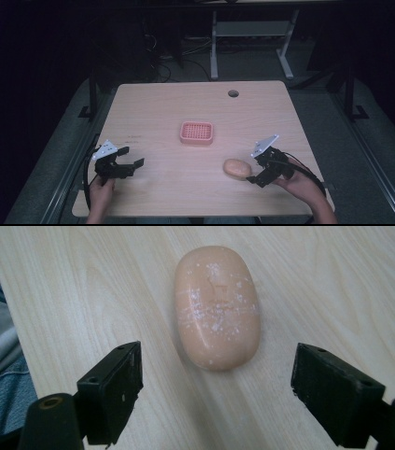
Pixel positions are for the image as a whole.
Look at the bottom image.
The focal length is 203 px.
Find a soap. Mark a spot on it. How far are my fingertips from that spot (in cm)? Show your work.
Where the fingertips would meet: pixel (213, 349), depth ~ 11.2 cm
Soap: pixel (217, 305), depth ~ 13.3 cm
Forward = object depth - fingertip depth = 13.3 - 11.2 = 2.1 cm
Right of the fingertips ~ 0.5 cm
Down from the fingertips ~ -2.8 cm
Straight-line distance = sqrt(forward**2 + right**2 + down**2) = sqrt(2.1**2 + 0.5**2 + (-2.8)**2) = 3.5 cm
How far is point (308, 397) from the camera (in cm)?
8.5
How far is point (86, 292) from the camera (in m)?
0.163
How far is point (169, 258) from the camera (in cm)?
16.9
